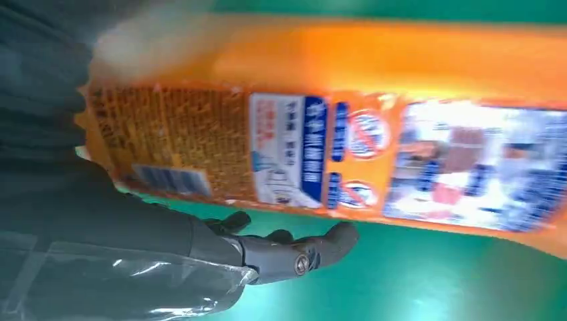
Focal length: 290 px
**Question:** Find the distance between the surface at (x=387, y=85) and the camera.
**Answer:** 9.1 cm

